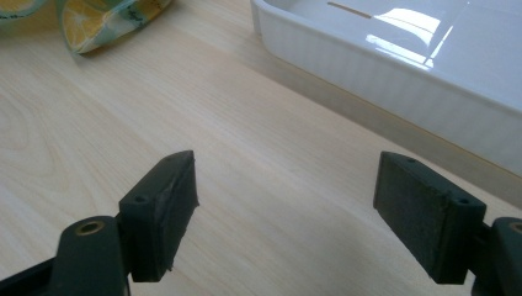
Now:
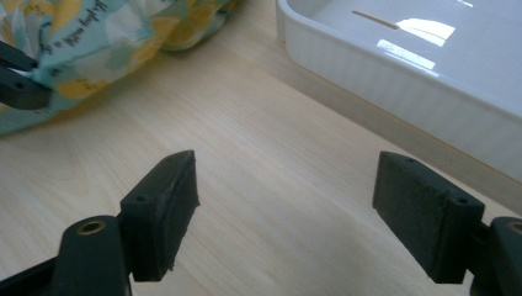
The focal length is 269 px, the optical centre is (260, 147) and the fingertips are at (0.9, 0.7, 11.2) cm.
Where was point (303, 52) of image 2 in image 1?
[281, 44]
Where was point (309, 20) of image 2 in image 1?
[287, 13]
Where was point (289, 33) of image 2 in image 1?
[265, 25]
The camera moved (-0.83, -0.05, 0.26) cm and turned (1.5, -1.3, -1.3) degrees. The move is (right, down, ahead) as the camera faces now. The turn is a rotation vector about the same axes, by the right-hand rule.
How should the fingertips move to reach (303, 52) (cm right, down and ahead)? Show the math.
In image 1: (281, 44)
Lens distortion: small
Corrected for the turn = (281, 44) rotated by (-1.5, 1.3, 1.3) degrees = (289, 52)
Disparity in x = 289 - 303 = -14 px
Pixels from centre = 289 - 260 = 29 px
Depth = (focal length * move right - pixels from centre * move ahead) / disparity = (269 * (-0.83) - 29 * 0.26) / (-14) = (-223.27 - 7.54) / (-14) = -230.81 / (-14) = 16.5 cm
Right of the camera = (x - centre x) * depth / focal length = (303 - 260) * 16.5 / 269 = 2.6 cm
Down from the camera = (y - centre y) * depth / focal length = (52 - 147) * 16.5 / 269 = -5.8 cm
Offset = (right, down, depth) - fingertips = (2.6, -5.8, 16.5) - (0.9, 0.7, 11.2) = (1.7, -6.5, 5.3) cm
Between the fingers? no
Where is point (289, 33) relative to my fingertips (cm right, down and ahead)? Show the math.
In image 1: (265, 25)
Lens distortion: small
Corrected for the turn = (265, 25) rotated by (-1.5, 1.3, 1.3) degrees = (274, 34)
Disparity in x = 274 - 289 = -15 px
Pixels from centre = 274 - 260 = 14 px
Depth = (focal length * move right - pixels from centre * move ahead) / disparity = (269 * (-0.83) - 14 * 0.26) / (-15) = (-223.27 - 3.64) / (-15) = -226.91 / (-15) = 15.1 cm
Right of the camera = (x - centre x) * depth / focal length = (289 - 260) * 15.1 / 269 = 1.6 cm
Down from the camera = (y - centre y) * depth / focal length = (33 - 147) * 15.1 / 269 = -6.4 cm
Offset = (right, down, depth) - fingertips = (1.6, -6.4, 15.1) - (0.9, 0.7, 11.2) = (0.7, -7.1, 3.9) cm
Between the fingers? no
